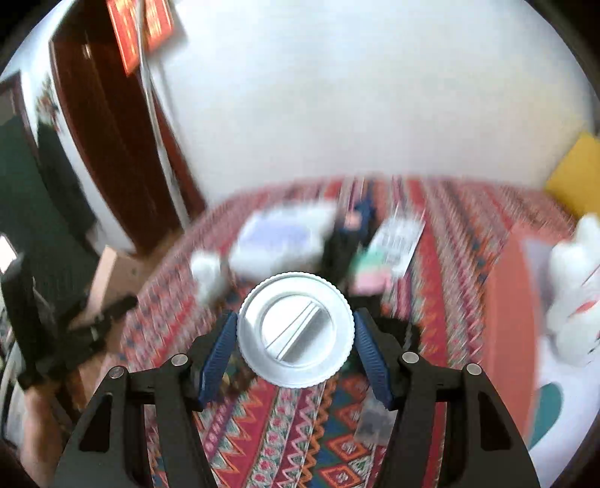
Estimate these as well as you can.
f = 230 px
- Point to a round white ribbed plastic lid, then give the depth in cm.
= <295, 329>, 10.9 cm
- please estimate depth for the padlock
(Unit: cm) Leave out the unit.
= no padlock visible
